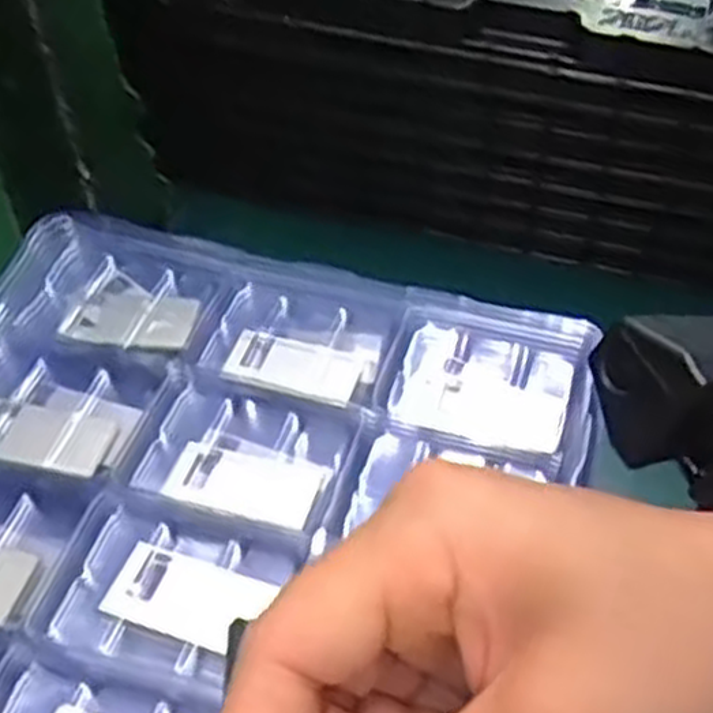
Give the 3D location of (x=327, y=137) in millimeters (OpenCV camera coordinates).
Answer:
(-13, -109, 496)

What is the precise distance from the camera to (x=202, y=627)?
28.0 centimetres

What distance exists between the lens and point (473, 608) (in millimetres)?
177

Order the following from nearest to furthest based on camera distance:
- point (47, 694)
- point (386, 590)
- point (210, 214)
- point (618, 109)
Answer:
point (386, 590), point (47, 694), point (618, 109), point (210, 214)

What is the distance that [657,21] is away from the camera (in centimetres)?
41.3

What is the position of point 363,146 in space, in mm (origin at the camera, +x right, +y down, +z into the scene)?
(4, -104, 495)

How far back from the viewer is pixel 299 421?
0.324 m

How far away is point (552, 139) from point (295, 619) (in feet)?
1.081

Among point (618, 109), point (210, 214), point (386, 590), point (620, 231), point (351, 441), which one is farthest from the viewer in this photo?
point (210, 214)

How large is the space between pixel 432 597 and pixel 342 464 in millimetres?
138

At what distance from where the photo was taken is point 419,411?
0.338 m

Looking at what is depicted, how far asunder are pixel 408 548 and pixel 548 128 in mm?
319

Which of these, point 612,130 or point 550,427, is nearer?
point 550,427

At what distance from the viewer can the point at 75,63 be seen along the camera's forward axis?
38.7 cm

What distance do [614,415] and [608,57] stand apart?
23.2 centimetres

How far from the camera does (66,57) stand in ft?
1.244

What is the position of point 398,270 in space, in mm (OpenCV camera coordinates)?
(24, -47, 548)

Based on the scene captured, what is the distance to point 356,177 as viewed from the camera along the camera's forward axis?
511 mm

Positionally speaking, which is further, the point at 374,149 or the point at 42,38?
the point at 374,149

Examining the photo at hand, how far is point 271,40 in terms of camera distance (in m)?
0.460

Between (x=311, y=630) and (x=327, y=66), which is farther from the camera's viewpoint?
(x=327, y=66)

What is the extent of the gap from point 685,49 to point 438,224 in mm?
161

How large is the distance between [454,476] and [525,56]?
11.49 inches
